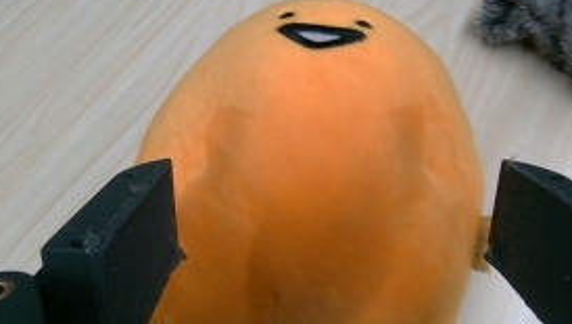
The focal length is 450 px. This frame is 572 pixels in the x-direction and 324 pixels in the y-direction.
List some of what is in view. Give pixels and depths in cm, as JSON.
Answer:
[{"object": "toy", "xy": [322, 197], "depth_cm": 10.8}]

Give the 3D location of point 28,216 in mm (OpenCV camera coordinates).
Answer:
(-140, 30, 249)

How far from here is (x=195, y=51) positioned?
29.3 cm

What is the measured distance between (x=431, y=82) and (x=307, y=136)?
0.183 feet

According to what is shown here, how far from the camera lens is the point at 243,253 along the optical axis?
11.4 cm

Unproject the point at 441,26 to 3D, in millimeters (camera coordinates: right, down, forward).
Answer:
(95, -83, 274)

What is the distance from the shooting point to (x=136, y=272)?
0.080 meters

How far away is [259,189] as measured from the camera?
0.364ft

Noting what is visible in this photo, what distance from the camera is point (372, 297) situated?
11.4 cm

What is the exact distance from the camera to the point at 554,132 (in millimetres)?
229

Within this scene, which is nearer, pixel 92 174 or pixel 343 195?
pixel 343 195

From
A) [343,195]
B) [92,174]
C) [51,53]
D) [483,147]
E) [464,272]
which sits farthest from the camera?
[51,53]

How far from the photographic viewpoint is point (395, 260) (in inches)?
4.38

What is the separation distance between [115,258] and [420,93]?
0.098 meters

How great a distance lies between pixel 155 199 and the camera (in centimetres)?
8.8

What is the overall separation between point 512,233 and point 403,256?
0.089 feet

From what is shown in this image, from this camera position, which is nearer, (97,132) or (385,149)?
(385,149)
